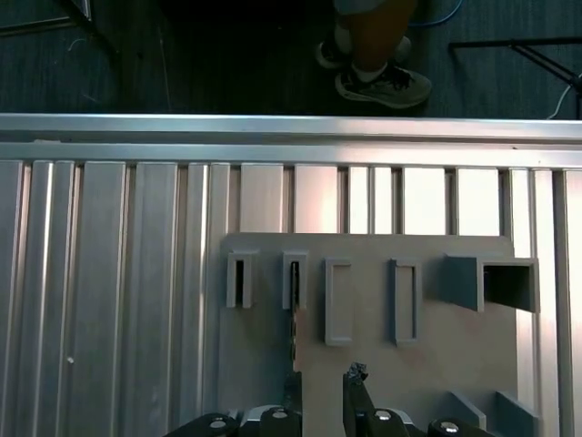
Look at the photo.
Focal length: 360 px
How do the point at [420, 71] and the point at [164, 269] compare, which is closer to the camera?
the point at [164, 269]
The grey fixture plate at [436, 356]: less than 600 mm from camera?
yes
From the camera, how far is the bench at [110, 291], in mm?
261 mm
Work out whether the point at [280, 241] or the point at [381, 422] is the more distant one.
the point at [280, 241]
Work out how far the point at [388, 273] is from the camera's viewpoint. Give it in mm.
255 mm
How far from the camera would you say the point at [289, 74] is, in mm?
1067 mm
Checking: how far is the point at [458, 372] from my camera right now, in mm?
253 mm
Using depth, how far is the point at [289, 74] from the bench at [110, 291], in mm?
954 mm
